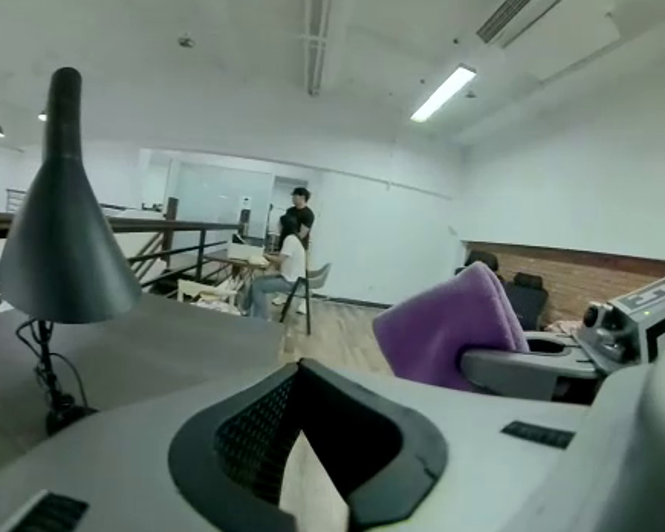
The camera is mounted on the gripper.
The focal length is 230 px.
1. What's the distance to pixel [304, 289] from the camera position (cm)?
Roughly 237.3cm
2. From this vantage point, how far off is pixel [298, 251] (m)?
Roughly 2.344m
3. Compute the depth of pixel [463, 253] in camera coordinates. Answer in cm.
Roughly 371.7cm
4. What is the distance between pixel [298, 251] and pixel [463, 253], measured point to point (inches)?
Roughly 115.2in
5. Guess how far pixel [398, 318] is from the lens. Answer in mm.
Roughly 222mm
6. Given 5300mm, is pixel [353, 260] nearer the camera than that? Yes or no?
Yes
